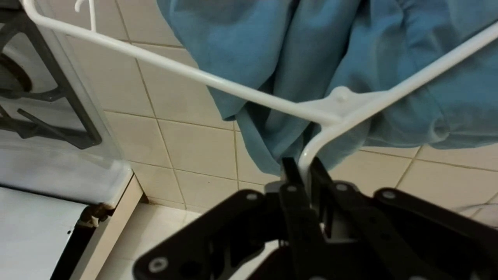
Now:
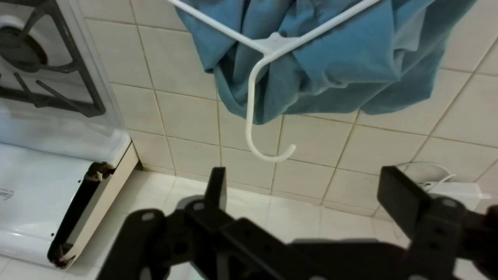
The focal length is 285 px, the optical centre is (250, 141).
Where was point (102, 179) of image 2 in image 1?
[99, 223]
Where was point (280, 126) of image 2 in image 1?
hidden
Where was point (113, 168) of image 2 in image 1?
[112, 208]
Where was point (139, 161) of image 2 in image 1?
[143, 194]
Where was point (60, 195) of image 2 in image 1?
[45, 250]
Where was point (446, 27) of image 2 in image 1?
out of view
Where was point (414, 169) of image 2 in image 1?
[489, 211]
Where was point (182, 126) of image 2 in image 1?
[192, 158]
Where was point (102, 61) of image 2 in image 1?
[91, 85]
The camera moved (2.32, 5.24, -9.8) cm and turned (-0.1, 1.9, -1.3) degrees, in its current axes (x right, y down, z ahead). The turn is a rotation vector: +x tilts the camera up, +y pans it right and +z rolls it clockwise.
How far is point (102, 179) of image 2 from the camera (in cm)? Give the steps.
In image 1: (99, 223)
Lens distortion: small
Without the rotation = (99, 223) rotated by (0.1, -1.9, 1.3) degrees = (85, 220)
Shift in y = 220 - 179 = 41 px
Pixels from centre = 220 - 141 = 79 px
Depth = (focal length × move down - pixels from centre × move ahead) / shift = (285 × 5.24 - 79 × (-9.8)) / 41 = (1493.4 - (-774.2)) / 41 = 2267.6 / 41 = 55.3 cm
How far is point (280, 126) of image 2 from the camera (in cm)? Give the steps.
In image 1: hidden, so can't triangulate
Depth ≈ 48.8 cm
